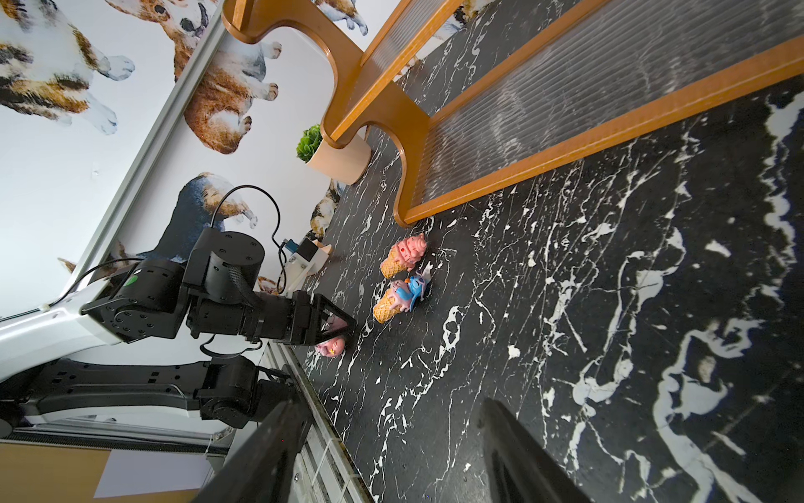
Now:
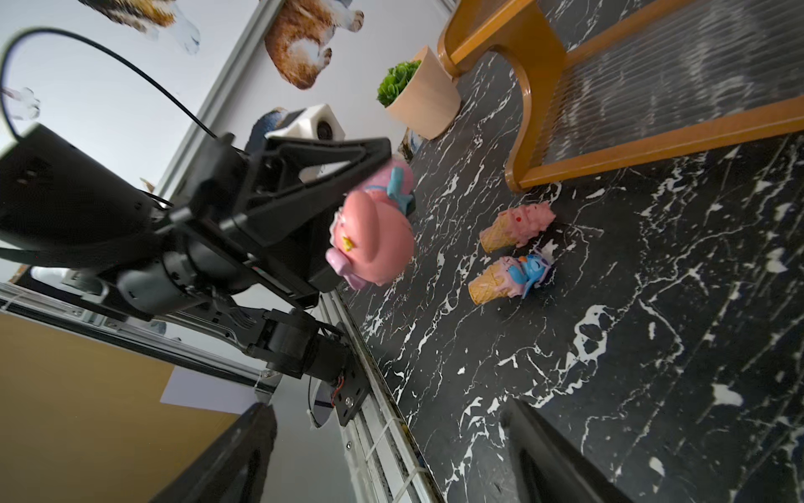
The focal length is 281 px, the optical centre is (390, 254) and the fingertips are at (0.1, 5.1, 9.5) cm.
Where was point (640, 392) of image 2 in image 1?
[476, 363]
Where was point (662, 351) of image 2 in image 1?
[486, 330]
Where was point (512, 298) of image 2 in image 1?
[406, 312]
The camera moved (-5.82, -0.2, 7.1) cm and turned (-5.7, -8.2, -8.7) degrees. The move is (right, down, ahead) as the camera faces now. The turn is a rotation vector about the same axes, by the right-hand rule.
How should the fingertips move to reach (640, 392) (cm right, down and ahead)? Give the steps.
In image 1: (476, 363)
Lens distortion: small
Without the rotation = (476, 363) rotated by (5.7, 8.2, 8.7) degrees = (502, 351)
Shift in x = 502 - 640 = -138 px
Pixels from centre = 502 - 390 = 112 px
Depth = (focal length × move right - pixels from centre × move ahead) / shift = (281 × (-5.82) - 112 × 7.1) / (-138) = (-1635.42 - 795.2) / (-138) = -2430.62 / (-138) = 17.6 cm
Right of the camera ≈ 15.7 cm
Down from the camera ≈ 8.1 cm
From the fingertips = (right, down, depth) - fingertips = (15.7, 8.1, 17.6) - (0.1, 5.1, 9.5) = (15.6, 3.0, 8.1) cm
Would closing now pinch that exact spot? no
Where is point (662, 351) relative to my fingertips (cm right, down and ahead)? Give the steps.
In image 1: (486, 330)
Lens distortion: small
Without the rotation = (486, 330) rotated by (5.7, 8.2, 8.7) degrees = (519, 321)
Shift in x = 519 - 662 = -143 px
Pixels from centre = 519 - 390 = 129 px
Depth = (focal length × move right - pixels from centre × move ahead) / shift = (281 × (-5.82) - 129 × 7.1) / (-143) = (-1635.42 - 915.9) / (-143) = -2551.32 / (-143) = 17.8 cm
Right of the camera ≈ 17.3 cm
Down from the camera ≈ 5.7 cm
From the fingertips = (right, down, depth) - fingertips = (17.3, 5.7, 17.8) - (0.1, 5.1, 9.5) = (17.2, 0.6, 8.3) cm
Would closing now pinch that exact spot? no
